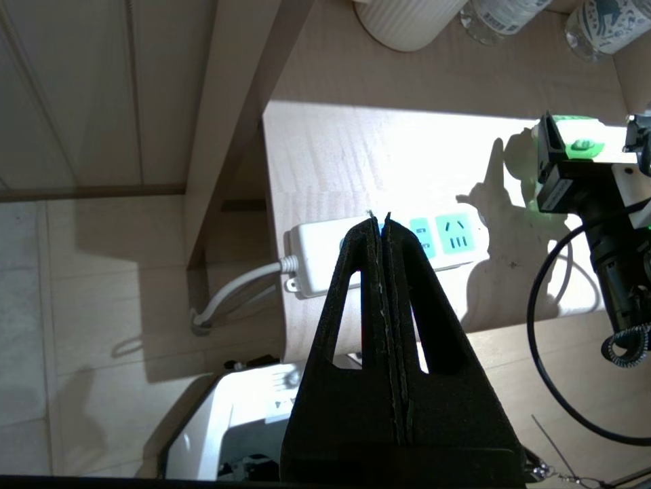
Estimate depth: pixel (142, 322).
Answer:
39.7 inches
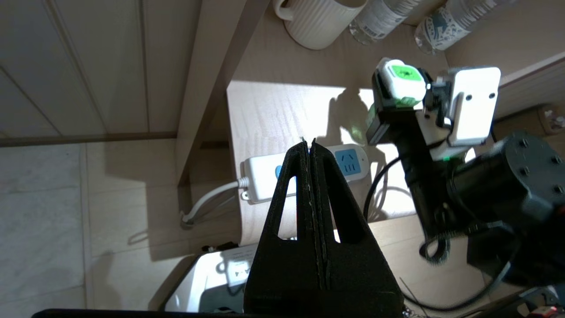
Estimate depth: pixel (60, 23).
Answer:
19.3 inches
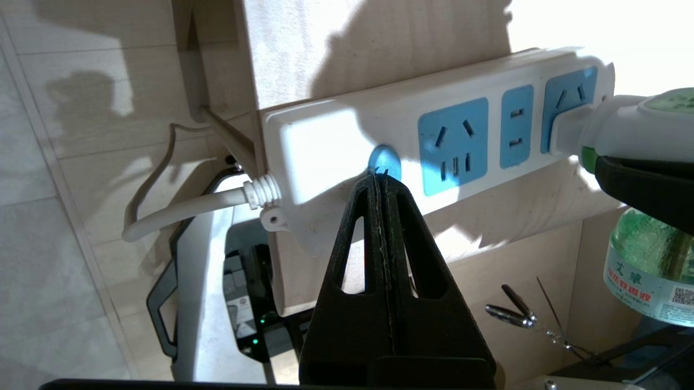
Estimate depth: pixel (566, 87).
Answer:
6.4 inches
